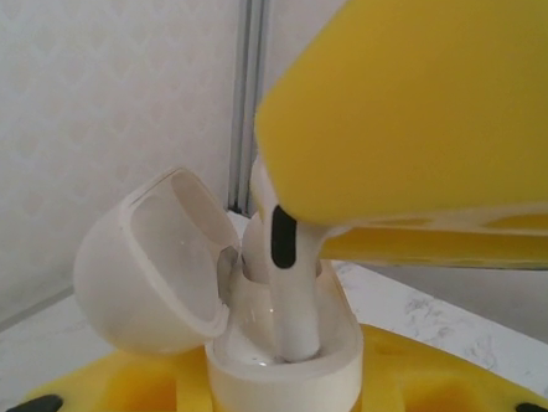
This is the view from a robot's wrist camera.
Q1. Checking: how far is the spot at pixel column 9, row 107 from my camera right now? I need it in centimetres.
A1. approx. 49.1 cm

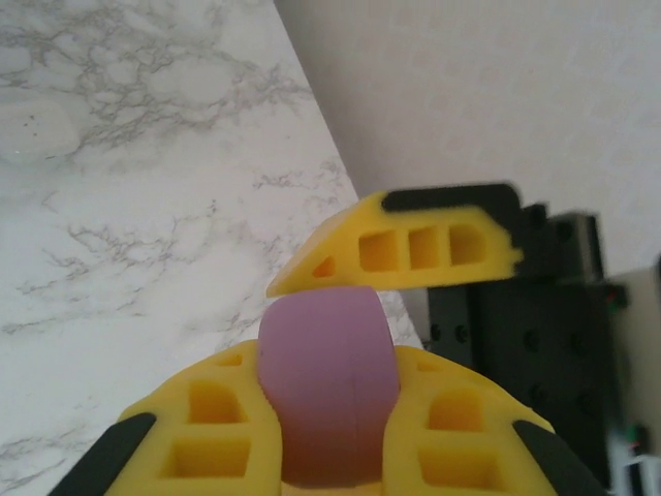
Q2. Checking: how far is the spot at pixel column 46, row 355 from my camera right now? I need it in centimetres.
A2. approx. 28.8 cm

